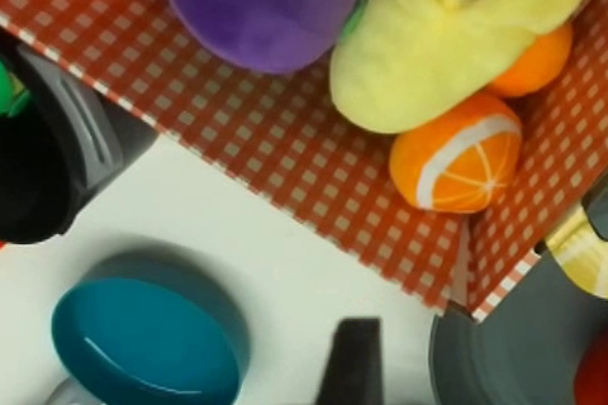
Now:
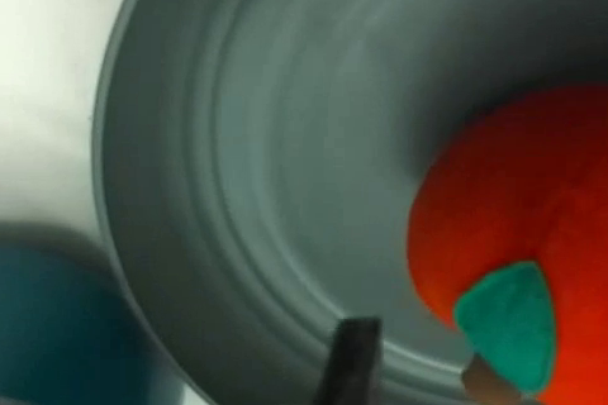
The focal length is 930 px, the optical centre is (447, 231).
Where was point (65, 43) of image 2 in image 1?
[416, 327]
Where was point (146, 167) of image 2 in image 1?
[455, 378]
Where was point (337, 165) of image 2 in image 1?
[541, 364]
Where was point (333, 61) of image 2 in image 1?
[528, 320]
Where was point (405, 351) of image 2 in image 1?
out of view
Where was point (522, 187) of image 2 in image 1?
out of view
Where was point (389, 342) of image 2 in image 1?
out of view
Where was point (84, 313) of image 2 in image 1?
out of view
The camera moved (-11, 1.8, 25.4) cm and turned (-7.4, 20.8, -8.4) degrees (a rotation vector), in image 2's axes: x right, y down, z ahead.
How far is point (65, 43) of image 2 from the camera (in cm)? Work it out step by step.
Match in image 1: (416, 327)
Lens distortion: small
Without the rotation = (416, 327) rotated by (7.4, -20.8, 8.4) degrees = (53, 176)
Shift in y = 176 − 43 = 133 px
Pixels from centre = 176 − 231 = -55 px
Depth = (focal length × move down − pixels from centre × move ahead) / shift = (930 × 1.8 − (-55) × 25.4) / 133 = (1674 − (-1397)) / 133 = 3071 / 133 = 23.1 cm
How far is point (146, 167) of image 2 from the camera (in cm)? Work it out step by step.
Match in image 1: (455, 378)
Lens distortion: small
Without the rotation = (455, 378) rotated by (7.4, -20.8, 8.4) degrees = (91, 235)
Shift in y = 235 − 167 = 68 px
Pixels from centre = 235 − 231 = 4 px
Depth = (focal length × move down − pixels from centre × move ahead) / shift = (930 × 1.8 − 4 × 25.4) / 68 = (1674 − 101.6) / 68 = 1572.4 / 68 = 23.1 cm
